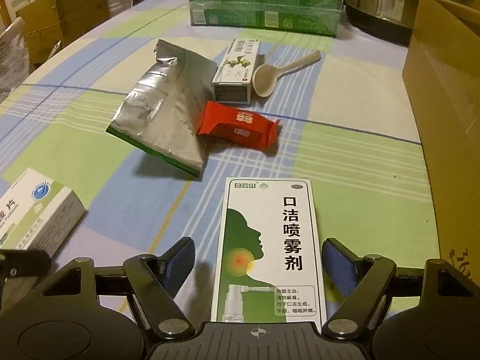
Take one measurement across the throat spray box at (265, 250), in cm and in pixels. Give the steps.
Real size ≈ 4.9 cm
Endpoints: (217, 246), (320, 255)
Apparent size = √((320 − 217)² + (255 − 246)²) = 103 px
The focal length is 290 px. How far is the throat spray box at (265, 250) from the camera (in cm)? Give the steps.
Depth = focal length × real size ÷ apparent size = 290 × 4.9 ÷ 103 = 13.8 cm
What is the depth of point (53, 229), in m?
0.17
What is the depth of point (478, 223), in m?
0.13
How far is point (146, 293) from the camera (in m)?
0.07
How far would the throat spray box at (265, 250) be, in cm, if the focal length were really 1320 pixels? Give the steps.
Depth = focal length × real size ÷ apparent size = 1320 × 4.9 ÷ 103 = 62.8 cm
